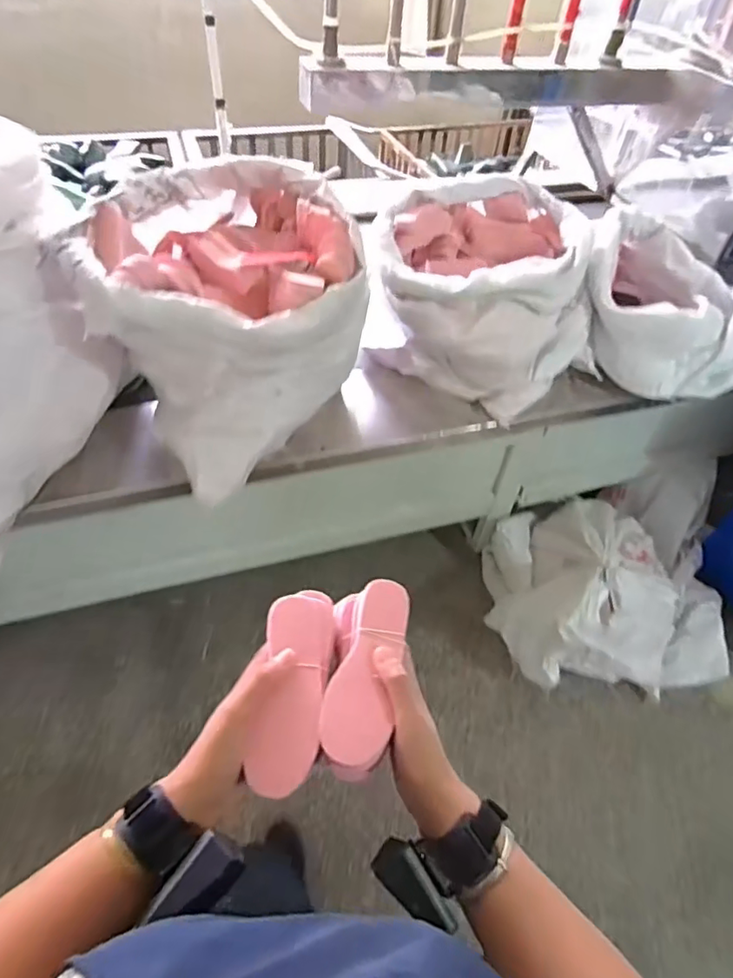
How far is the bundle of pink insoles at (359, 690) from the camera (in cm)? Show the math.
Edge pixels: (376, 579), (350, 778)
Real size ≈ 17.1 cm
Size in the image = sqrt((376 - 350)^2 + (778 - 579)^2) = 201 px
Focal length ≈ 540 px
Depth = focal length * real size / size in the image = 540 * 17.1 / 201 = 45.9 cm
